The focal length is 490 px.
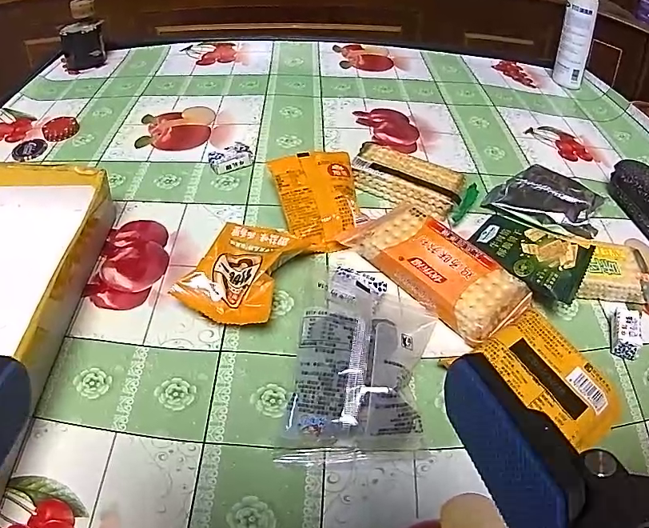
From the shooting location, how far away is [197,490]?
0.698ft

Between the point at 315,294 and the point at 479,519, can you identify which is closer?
the point at 479,519

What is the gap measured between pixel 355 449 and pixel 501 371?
3.47 inches

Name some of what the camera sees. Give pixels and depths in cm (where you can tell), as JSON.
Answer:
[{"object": "clear packet", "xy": [357, 370]}, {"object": "yellow-rimmed tray", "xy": [57, 282], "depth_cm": 24.2}]

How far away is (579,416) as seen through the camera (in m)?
0.235

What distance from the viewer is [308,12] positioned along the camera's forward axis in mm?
1178

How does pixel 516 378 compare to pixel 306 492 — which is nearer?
pixel 306 492

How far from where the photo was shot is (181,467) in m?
0.220

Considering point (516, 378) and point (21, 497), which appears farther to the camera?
point (516, 378)

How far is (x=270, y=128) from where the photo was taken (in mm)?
455

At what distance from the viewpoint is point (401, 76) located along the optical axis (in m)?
0.565

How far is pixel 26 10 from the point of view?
1050 mm

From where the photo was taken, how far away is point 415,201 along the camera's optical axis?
0.370 metres

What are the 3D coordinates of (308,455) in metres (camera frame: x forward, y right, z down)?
(0.233, -0.005, 0.095)

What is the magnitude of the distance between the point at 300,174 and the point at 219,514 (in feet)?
0.798

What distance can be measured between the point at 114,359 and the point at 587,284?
0.310 metres

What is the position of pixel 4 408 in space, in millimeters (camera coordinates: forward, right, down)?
(83, -64, 32)

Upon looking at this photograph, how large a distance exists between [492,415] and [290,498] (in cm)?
15.3
